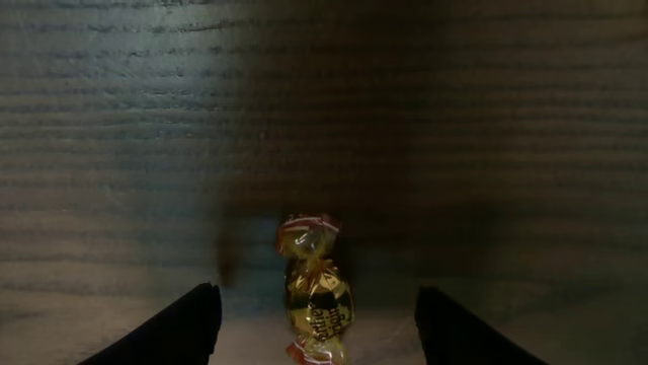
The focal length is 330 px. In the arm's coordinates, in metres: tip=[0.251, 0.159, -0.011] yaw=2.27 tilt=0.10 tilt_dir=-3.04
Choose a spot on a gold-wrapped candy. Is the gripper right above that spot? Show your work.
Gold-wrapped candy: at (317, 294)
Where the gripper would land: (323, 287)
Error right in the image ~ -0.002 m
Error up in the image ~ 0.003 m
Image right, in the arm's axes = (cos(yaw), sin(yaw)) = (cos(2.27), sin(2.27)) = (-0.644, 0.765)
Image up, in the arm's axes = (-sin(yaw), cos(yaw)) = (-0.765, -0.644)
Move = error right * image right + error up * image up = -0.002 * (-0.644, 0.765) + 0.003 * (-0.765, -0.644) = (-0.001, -0.003) m
Target = tip + move = (0.251, 0.159) + (-0.001, -0.003) = (0.250, 0.156) m
Length of the move = sqrt((-0.001)**2 + (-0.003)**2) = 0.003 m
Lined up (within 0.02 m)? 0.003 < 0.02, so yes
